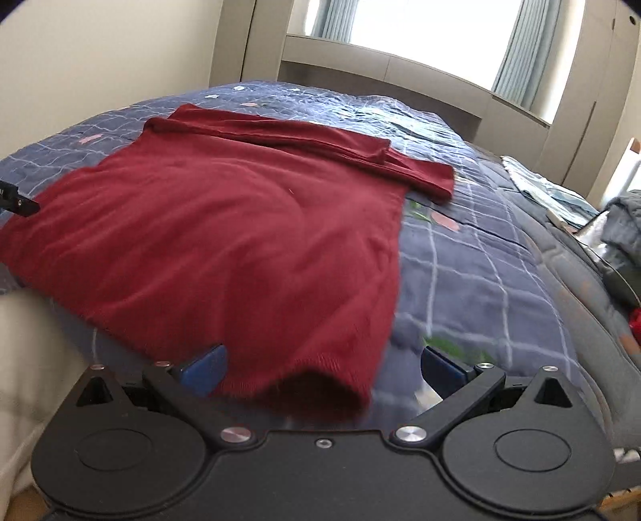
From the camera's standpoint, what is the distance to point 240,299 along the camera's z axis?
169mm

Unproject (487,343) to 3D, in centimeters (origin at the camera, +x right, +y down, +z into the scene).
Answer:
(11.7, 4.8, 19.1)

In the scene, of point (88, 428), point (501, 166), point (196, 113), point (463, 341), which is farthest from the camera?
point (501, 166)

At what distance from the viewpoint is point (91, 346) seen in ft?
0.478

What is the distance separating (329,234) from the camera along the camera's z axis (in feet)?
0.779

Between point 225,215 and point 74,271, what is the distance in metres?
0.127

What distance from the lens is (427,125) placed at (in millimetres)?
964

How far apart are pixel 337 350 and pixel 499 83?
2.493 meters

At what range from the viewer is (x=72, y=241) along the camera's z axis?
17.4 cm

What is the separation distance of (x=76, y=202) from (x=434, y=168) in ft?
1.643

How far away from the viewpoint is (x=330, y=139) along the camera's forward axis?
17.14 inches

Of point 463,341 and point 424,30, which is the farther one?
point 424,30

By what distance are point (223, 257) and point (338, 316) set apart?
0.270ft

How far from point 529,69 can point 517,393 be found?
2.618 metres

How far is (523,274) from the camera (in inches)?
10.99

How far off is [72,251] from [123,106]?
1.608 m

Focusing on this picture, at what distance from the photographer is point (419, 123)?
0.975m

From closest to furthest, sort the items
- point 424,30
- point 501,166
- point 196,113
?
point 196,113
point 501,166
point 424,30

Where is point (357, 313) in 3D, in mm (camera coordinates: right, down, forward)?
(19, 21, 177)

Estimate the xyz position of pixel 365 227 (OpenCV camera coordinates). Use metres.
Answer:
(0.036, -0.044, 0.262)

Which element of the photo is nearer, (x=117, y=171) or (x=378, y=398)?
(x=378, y=398)

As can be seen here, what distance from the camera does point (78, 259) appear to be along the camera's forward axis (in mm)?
161

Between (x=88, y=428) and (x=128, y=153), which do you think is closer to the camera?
(x=88, y=428)
